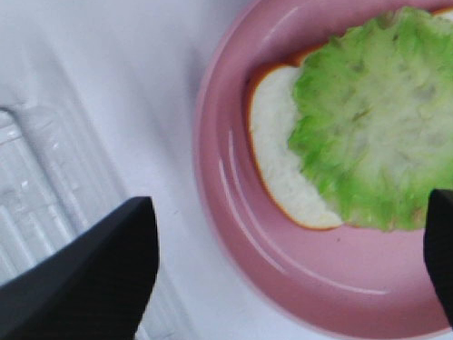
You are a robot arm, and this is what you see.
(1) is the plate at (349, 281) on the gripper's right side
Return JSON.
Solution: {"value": true}
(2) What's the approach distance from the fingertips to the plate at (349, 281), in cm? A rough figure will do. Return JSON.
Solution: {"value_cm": 11}
